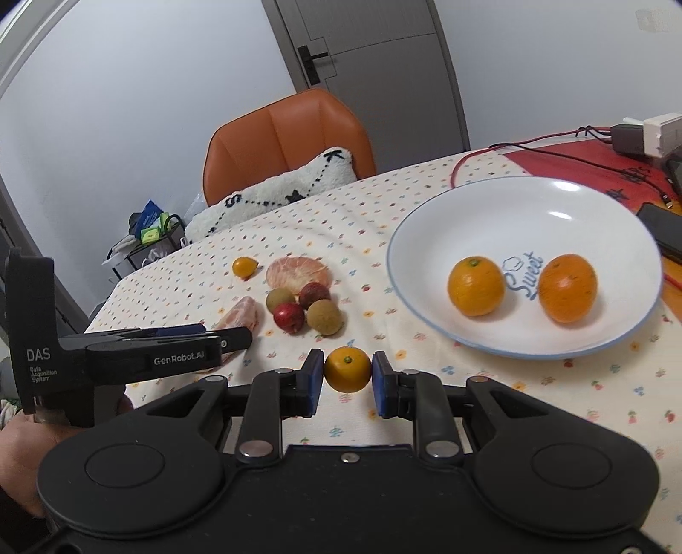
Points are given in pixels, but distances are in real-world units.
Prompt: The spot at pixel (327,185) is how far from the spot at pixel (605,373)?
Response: 0.728 m.

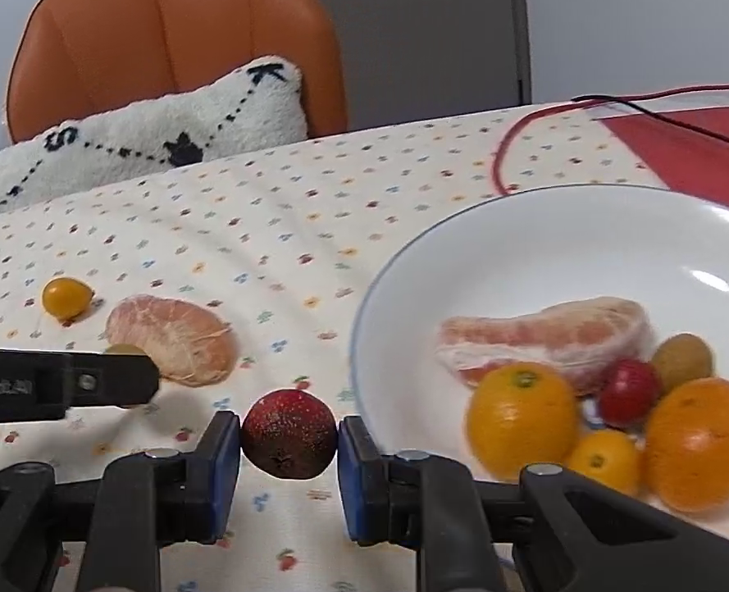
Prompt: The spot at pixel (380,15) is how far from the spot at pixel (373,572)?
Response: 1.747 m.

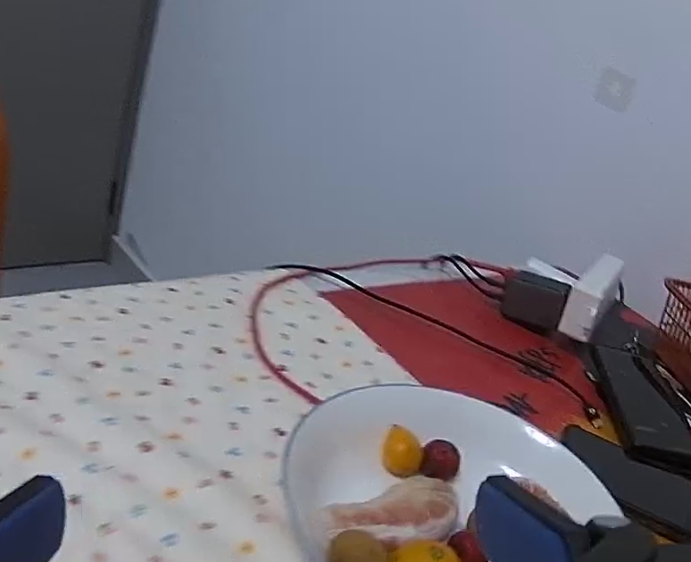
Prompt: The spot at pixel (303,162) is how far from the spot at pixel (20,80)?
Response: 0.870 m.

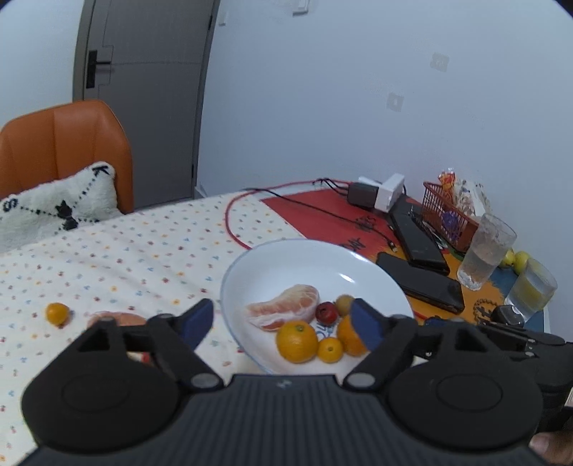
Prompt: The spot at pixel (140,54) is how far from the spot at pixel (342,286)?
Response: 1.696 m.

